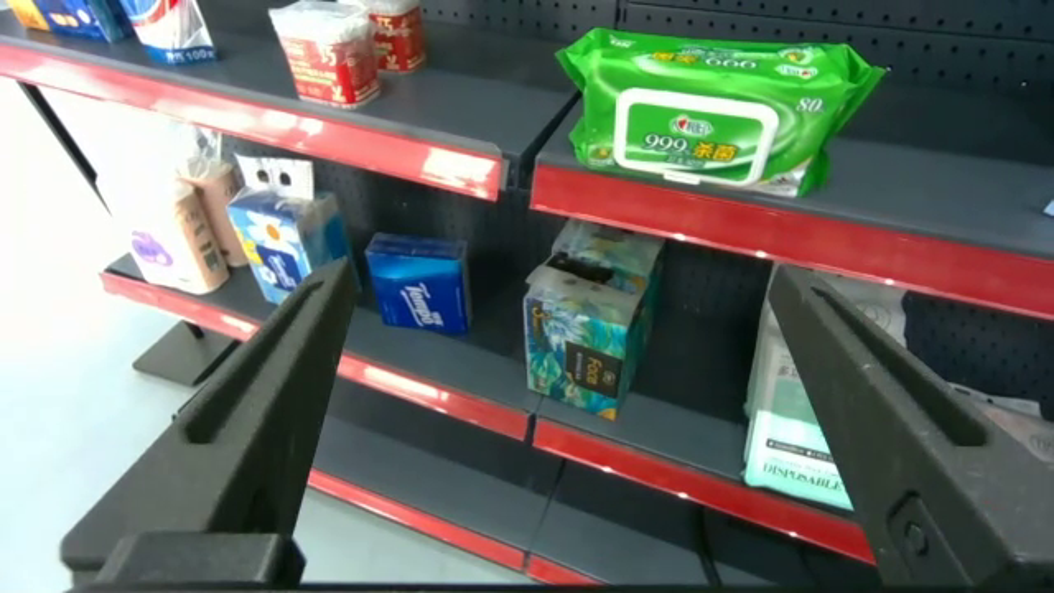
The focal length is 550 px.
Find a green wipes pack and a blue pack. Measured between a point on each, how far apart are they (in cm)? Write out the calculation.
Green wipes pack: pixel (715, 112), depth ~ 38.5 cm
Blue pack: pixel (419, 269), depth ~ 79.7 cm
Difference in the image plane ~ 30.1 cm
Depth difference = 79.7 - 38.5 = 41.2 cm
Distance = sqrt(difference in the image plane**2 + depth difference**2) = sqrt(30.1**2 + 41.2**2) = 51.0 cm
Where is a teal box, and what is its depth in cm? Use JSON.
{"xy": [287, 228], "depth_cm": 79.7}
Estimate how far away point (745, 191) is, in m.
0.431
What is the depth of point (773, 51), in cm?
39.5
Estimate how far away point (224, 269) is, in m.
1.020
